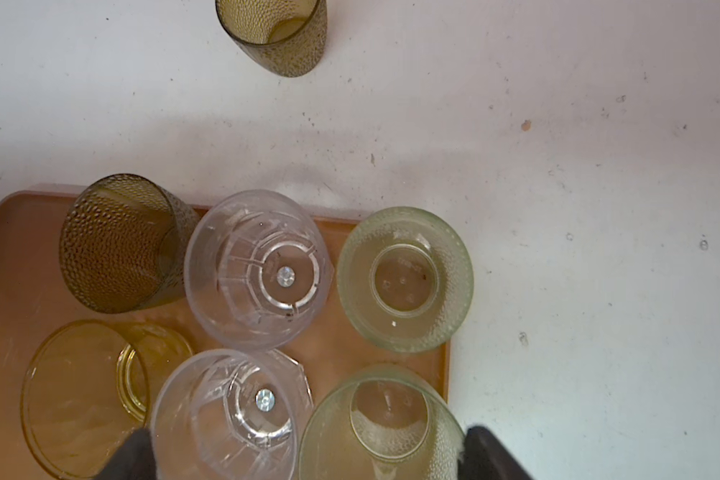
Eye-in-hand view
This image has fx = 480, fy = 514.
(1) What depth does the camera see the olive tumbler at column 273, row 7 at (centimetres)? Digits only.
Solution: 38.0
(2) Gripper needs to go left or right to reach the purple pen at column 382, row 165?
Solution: Not in this picture
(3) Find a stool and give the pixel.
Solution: No stool in view
